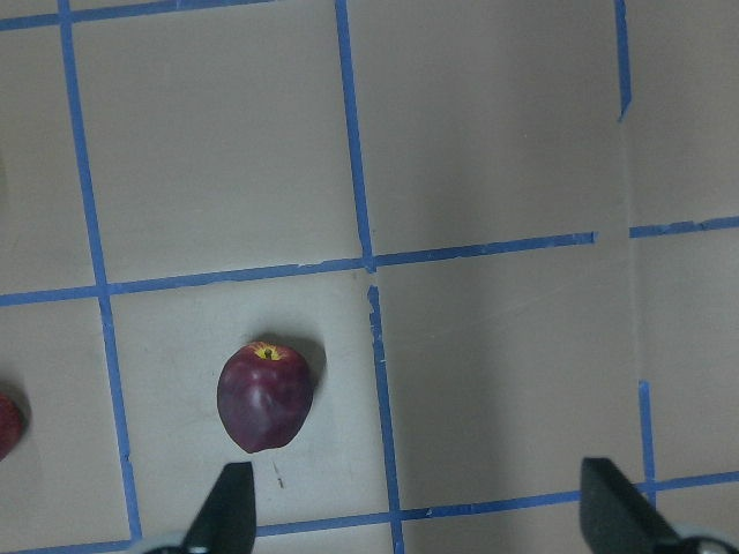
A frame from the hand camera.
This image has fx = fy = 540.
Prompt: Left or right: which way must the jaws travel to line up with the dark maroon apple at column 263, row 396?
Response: left

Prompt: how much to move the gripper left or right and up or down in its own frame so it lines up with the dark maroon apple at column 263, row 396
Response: left: 3.9 in, down: 2.5 in

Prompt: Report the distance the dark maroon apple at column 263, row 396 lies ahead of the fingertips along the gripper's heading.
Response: 9.9 in

